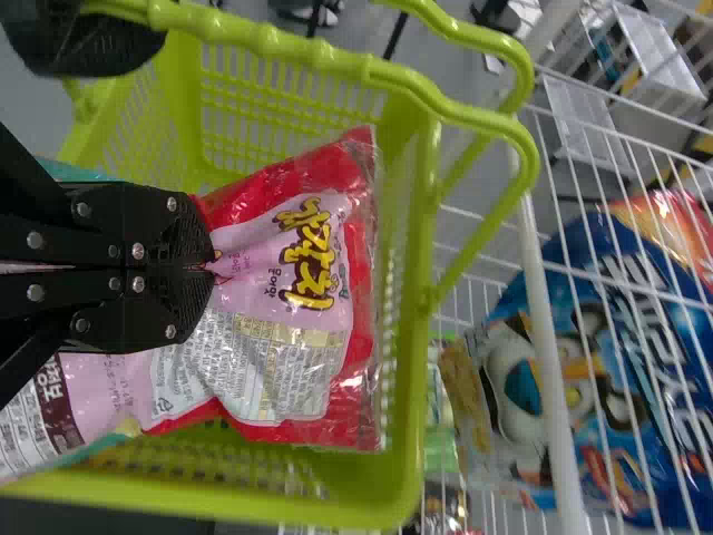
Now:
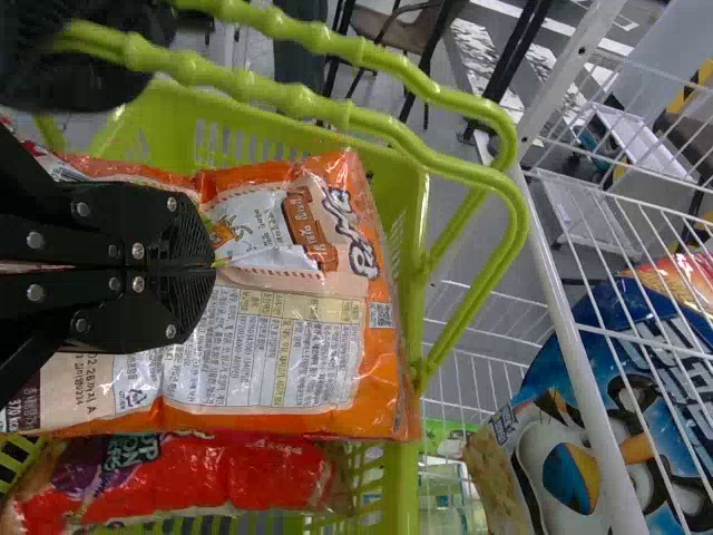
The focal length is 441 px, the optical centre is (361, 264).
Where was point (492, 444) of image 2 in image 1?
[464, 355]
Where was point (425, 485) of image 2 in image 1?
hidden
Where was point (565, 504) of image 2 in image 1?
[520, 407]
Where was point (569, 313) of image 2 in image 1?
[536, 252]
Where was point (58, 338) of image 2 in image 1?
on the gripper
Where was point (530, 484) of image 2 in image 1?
[493, 390]
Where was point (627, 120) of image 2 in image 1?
[647, 25]
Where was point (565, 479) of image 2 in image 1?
[522, 388]
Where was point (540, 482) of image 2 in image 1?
[502, 389]
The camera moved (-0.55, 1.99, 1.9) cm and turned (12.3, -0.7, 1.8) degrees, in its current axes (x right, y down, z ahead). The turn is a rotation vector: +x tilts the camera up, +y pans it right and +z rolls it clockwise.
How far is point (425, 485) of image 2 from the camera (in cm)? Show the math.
Same point in image 1: hidden, so can't triangulate
Depth ≈ 62.7 cm
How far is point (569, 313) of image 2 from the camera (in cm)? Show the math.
Same point in image 1: (536, 252)
Lens distortion: small
Without the rotation = (536, 252) rotated by (-12.3, 0.7, -1.8) degrees = (546, 342)
Shift in y = 342 - 313 = 29 px
Pixels from centre = 342 - 264 = 78 px
Depth = (focal length * move down - pixels from centre * move ahead) / shift = (441 * 1.99 - 78 * 1.9) / 29 = (877.59 - 148.2) / 29 = 729.39 / 29 = 25.2 cm
